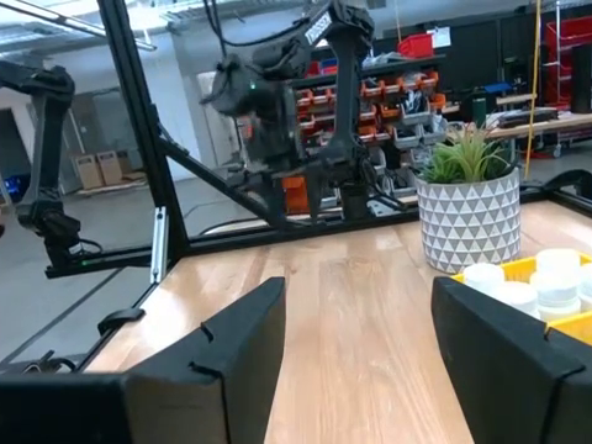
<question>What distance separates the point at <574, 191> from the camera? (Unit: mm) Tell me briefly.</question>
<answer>The point at <574, 191> is at a depth of 720 millimeters.</answer>
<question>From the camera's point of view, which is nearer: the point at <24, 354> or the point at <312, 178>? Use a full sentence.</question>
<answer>The nearer to the camera, of the point at <24, 354> and the point at <312, 178>, is the point at <312, 178>.</answer>
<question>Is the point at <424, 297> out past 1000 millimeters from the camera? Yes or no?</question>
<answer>No</answer>
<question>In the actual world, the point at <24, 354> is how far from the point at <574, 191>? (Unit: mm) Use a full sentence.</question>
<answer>The direct distance between the point at <24, 354> and the point at <574, 191> works out to 2707 millimeters.</answer>
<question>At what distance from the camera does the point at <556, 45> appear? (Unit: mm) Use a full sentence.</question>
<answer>The distance from the camera to the point at <556, 45> is 3937 millimeters.</answer>
